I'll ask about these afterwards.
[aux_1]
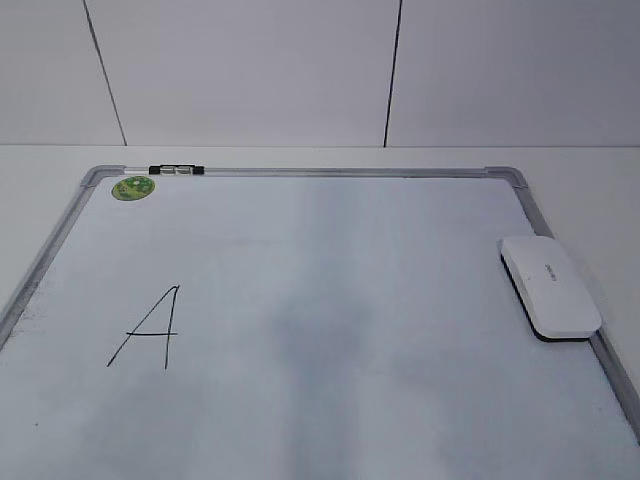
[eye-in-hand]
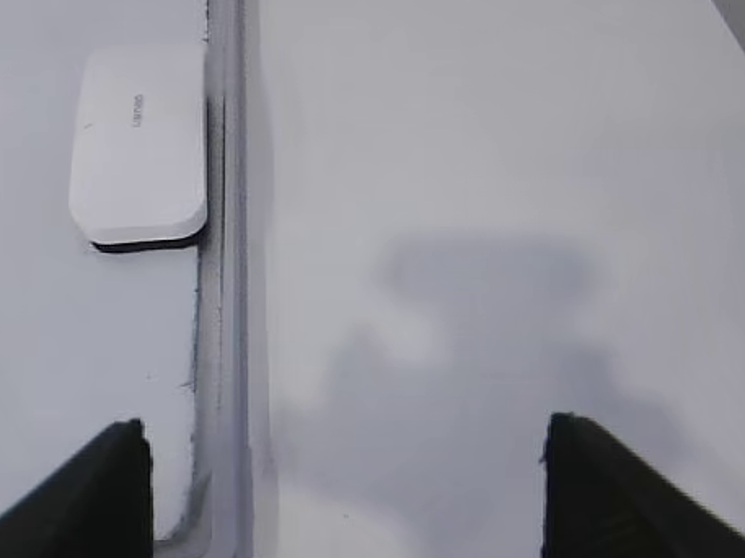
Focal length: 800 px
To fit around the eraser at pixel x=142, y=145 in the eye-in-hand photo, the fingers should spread 6.2cm.
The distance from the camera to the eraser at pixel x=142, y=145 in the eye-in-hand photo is 37.7cm.
